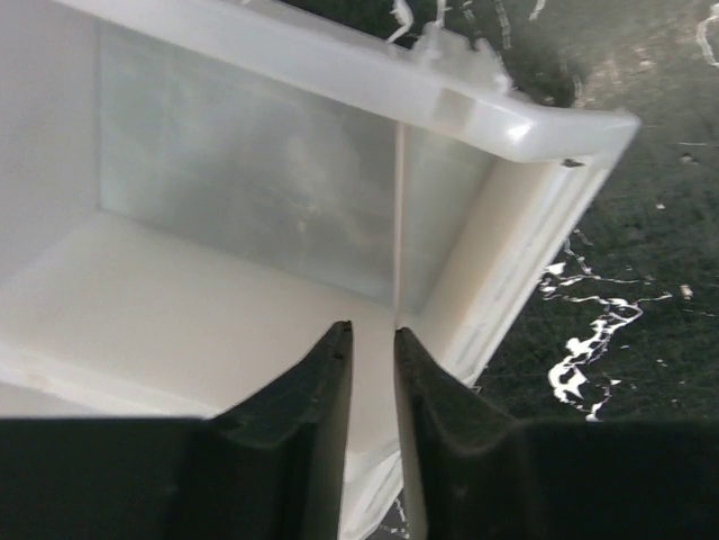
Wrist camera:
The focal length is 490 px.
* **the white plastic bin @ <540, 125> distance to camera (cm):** 10.0
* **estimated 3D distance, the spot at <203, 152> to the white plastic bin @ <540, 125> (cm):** 13.2
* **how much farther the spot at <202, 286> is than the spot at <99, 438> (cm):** 15.8
